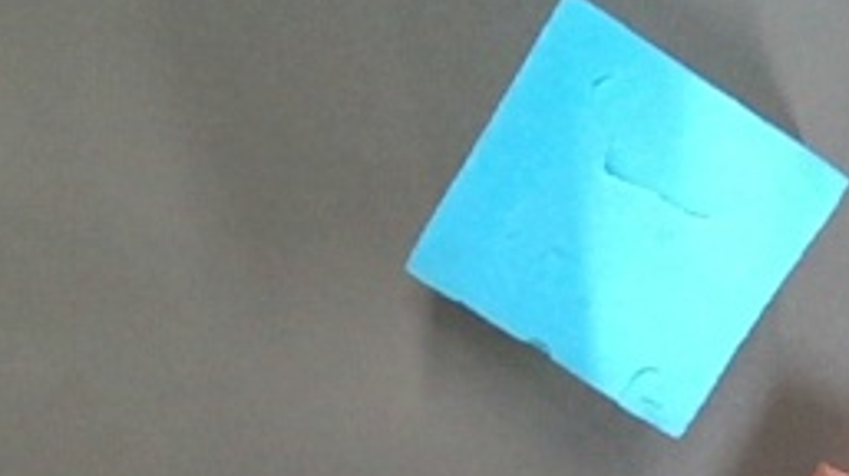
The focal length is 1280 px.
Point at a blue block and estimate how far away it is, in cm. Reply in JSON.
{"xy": [626, 216], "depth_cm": 23.3}
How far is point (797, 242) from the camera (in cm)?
23.4
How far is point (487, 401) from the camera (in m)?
0.305
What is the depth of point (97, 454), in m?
0.309
